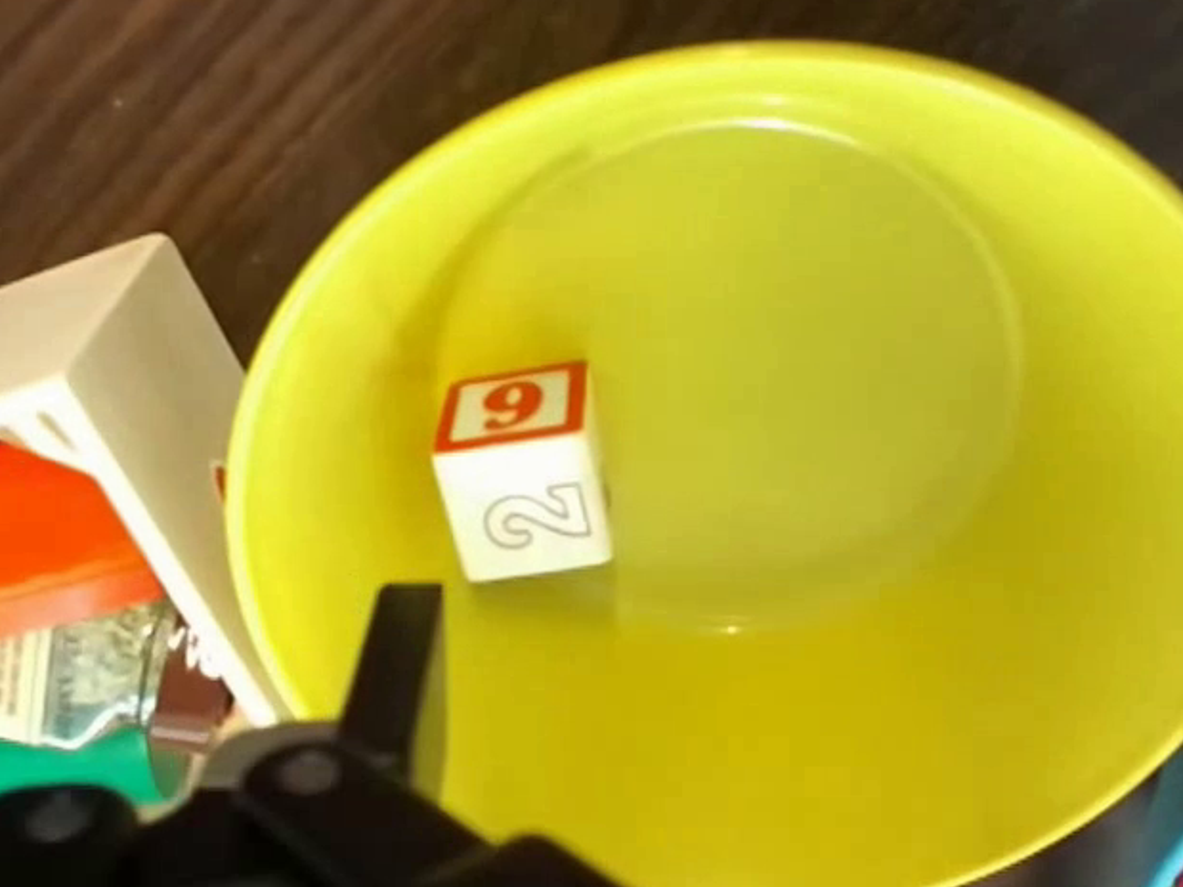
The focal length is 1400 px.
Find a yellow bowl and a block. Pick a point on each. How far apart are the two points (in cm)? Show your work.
Yellow bowl: at (904, 310), depth ≈ 27.4 cm
Block: at (515, 434), depth ≈ 26.2 cm
Gap in the image plane ≈ 8.0 cm
Depth gap = 27.4 - 26.2 = 1.2 cm
Distance = √(gap in the image plane² + depth gap²) = √(8.0² + 1.2²) = 8.1 cm
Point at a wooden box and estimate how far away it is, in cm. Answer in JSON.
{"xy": [81, 358], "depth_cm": 23.4}
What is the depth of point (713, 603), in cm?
31.7
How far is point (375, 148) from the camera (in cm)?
26.7
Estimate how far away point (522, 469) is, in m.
0.26
